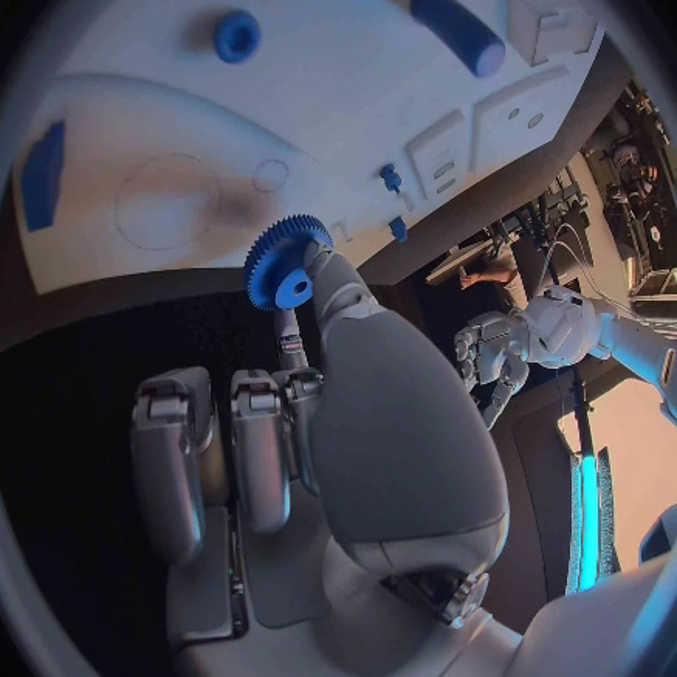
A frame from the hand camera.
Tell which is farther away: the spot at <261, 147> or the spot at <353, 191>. spot at <353, 191>
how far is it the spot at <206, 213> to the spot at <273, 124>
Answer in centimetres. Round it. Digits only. 6
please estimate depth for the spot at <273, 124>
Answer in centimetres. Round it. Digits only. 8
